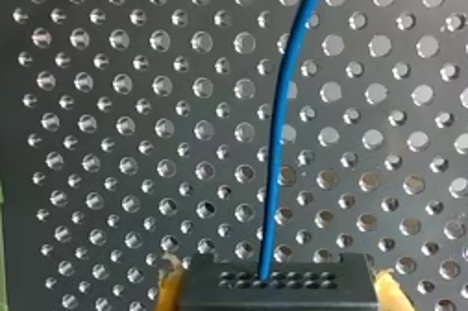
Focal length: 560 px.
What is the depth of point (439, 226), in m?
0.260
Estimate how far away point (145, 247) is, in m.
0.293
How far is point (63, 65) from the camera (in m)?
0.271
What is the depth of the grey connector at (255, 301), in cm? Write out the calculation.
Real span ≈ 4.4 cm
Opposite edges: (178, 301), (376, 301)
Span in pixels = 376 - 178 = 198 px
Depth = focal length · real span / span in pixels = 560 · 4.4 / 198 = 12.4 cm
